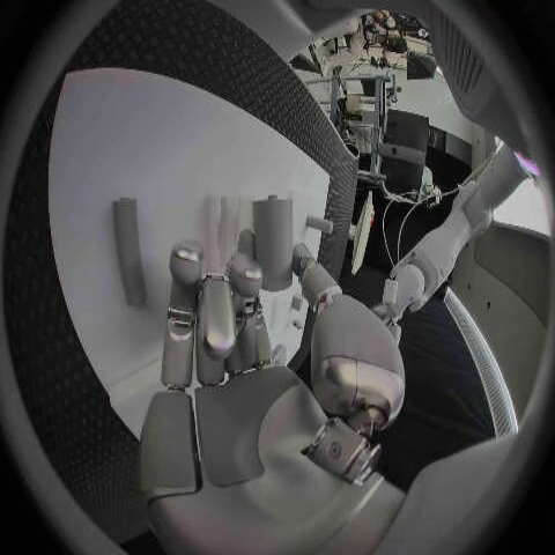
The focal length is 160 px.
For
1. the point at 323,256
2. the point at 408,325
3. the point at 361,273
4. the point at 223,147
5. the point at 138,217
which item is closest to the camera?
the point at 138,217

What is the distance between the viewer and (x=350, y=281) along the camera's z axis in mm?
2039

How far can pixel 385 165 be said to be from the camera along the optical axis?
0.899 metres

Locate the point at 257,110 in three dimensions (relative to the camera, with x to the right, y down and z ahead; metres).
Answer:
(-0.016, -0.133, 0.120)

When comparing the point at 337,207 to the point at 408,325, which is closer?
the point at 337,207

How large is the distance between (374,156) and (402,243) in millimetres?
1404

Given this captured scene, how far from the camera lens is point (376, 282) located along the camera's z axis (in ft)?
6.882

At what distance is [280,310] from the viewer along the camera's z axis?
0.857ft

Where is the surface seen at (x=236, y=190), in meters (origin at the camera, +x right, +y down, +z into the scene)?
(-0.034, -0.063, 0.130)

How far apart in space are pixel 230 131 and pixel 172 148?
0.052m

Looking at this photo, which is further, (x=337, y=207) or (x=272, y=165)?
(x=337, y=207)

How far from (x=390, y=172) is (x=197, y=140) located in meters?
1.352

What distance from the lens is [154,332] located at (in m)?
0.098

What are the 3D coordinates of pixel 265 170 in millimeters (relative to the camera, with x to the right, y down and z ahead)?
(-9, -90, 150)

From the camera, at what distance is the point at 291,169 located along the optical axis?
185mm

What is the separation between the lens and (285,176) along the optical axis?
0.178 meters

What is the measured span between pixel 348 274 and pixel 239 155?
237.9 cm

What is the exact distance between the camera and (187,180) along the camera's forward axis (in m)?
0.093

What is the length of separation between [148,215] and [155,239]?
0.047 feet

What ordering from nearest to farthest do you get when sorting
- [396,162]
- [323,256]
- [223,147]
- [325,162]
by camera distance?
1. [223,147]
2. [325,162]
3. [323,256]
4. [396,162]

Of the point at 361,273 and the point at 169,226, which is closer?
the point at 169,226

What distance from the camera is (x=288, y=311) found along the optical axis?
28.9cm
